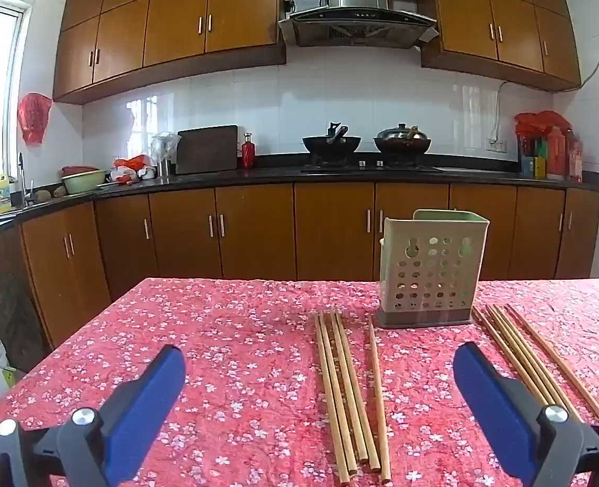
* **farther target (pixel column 348, row 396, the holder at pixel column 431, row 275):** the holder at pixel column 431, row 275
* **pixel column 449, row 240 z-depth:** 359 millimeters
* **true distance pixel column 448, row 182 to the holder at pixel column 431, row 275:** 1254 millimeters
* **pixel column 412, row 33 → pixel column 408, row 1 length:** 496 millimeters
* **pixel column 448, row 182 camera depth:** 1443 millimeters
* **camera-to-pixel column 385, row 183 distance:** 1468 millimeters
* **direct distance pixel column 449, row 240–pixel column 385, row 183:** 1165 millimeters
* **camera-to-pixel column 308, row 311 distance:** 457 millimeters
